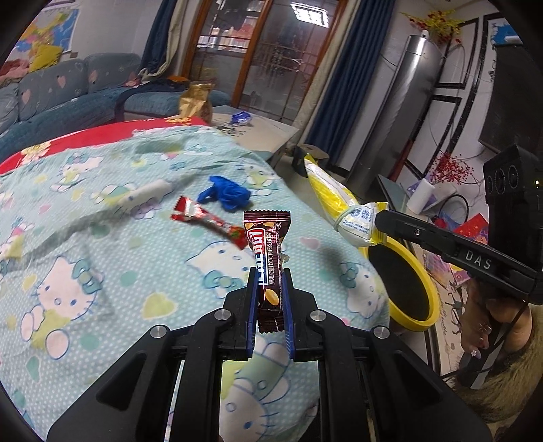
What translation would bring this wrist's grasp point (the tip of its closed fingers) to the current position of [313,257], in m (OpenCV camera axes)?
(0.059, 0.011, 0.146)

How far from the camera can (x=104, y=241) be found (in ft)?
0.627

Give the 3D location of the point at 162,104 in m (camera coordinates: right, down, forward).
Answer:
(-0.883, -0.966, 1.336)

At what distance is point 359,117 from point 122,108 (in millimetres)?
2377

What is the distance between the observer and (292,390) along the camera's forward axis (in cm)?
13.8

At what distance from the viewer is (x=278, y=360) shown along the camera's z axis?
0.159 meters

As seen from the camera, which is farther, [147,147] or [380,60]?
[380,60]

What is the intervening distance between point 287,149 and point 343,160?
2.111 feet

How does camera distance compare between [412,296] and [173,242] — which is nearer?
[173,242]

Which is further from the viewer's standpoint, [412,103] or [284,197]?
[412,103]

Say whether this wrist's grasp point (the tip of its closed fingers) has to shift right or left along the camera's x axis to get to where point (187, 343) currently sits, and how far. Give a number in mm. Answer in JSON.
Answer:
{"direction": "left", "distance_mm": 31}

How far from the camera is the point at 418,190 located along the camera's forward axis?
0.938 m

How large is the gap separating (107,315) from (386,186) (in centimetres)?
137.9

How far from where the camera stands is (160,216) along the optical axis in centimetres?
25.6

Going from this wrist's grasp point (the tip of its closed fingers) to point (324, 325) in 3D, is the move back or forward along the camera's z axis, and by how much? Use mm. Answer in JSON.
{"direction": "back", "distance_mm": 58}

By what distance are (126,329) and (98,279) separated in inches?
2.54

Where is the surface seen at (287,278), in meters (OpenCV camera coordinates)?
(0.009, 0.029, 0.108)

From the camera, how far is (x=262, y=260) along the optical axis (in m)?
0.119

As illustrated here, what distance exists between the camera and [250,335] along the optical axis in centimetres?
7.1

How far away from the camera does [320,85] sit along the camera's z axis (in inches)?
65.00

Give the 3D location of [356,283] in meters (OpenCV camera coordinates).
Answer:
(0.120, 0.082, 0.262)

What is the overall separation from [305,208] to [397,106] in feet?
5.613

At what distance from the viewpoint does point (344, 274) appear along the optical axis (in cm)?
26.6

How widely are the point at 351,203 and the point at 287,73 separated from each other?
97.31 inches

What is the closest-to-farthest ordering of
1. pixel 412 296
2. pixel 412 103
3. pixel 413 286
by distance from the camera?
pixel 412 296, pixel 413 286, pixel 412 103

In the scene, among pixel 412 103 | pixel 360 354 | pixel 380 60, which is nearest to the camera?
pixel 360 354

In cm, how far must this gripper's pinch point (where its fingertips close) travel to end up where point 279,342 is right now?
9.0
